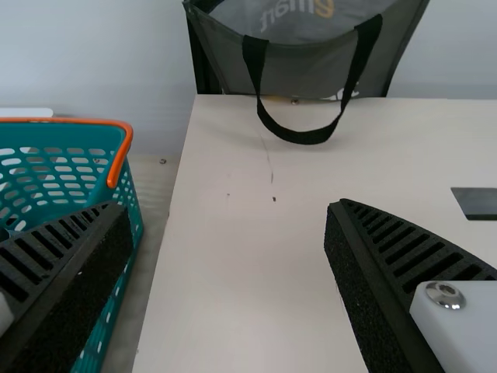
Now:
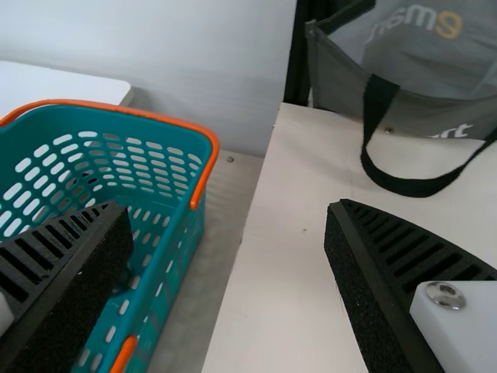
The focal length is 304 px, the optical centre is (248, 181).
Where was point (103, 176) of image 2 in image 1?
[31, 196]
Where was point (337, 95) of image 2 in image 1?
[239, 75]
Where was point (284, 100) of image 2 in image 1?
[198, 93]
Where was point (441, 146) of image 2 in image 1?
hidden
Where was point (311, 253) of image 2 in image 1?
[236, 213]
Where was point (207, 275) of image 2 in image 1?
[153, 269]
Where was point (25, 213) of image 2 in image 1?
out of view
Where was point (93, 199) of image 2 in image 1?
[23, 221]
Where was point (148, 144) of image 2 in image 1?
[69, 150]
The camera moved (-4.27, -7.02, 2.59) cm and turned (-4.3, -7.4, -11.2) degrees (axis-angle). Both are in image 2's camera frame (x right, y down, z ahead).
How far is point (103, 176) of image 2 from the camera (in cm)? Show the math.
In image 1: (31, 196)
Lens distortion: small
With the camera's turn undone = (31, 196) rotated by (4.3, 7.4, 11.2) degrees = (88, 137)
Shift in y = 137 − 176 = -39 px
Pixels from centre = 137 − 181 = -44 px
Depth = (focal length × move down − pixels from centre × move ahead) / shift = (304 × (-7.02) − (-44) × 2.59) / (-39) = (-2134.08 − (-113.96)) / (-39) = -2020.12 / (-39) = 51.8 cm
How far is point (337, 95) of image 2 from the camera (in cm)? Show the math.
In image 1: (239, 75)
Lens distortion: small
With the camera's turn undone = (239, 75) rotated by (4.3, 7.4, 11.2) degrees = (302, 52)
Shift in y = 52 − 95 = -43 px
Pixels from centre = 52 − 181 = -129 px
Depth = (focal length × move down − pixels from centre × move ahead) / shift = (304 × (-7.02) − (-129) × 2.59) / (-43) = (-2134.08 − (-334.11)) / (-43) = -1799.97 / (-43) = 41.9 cm
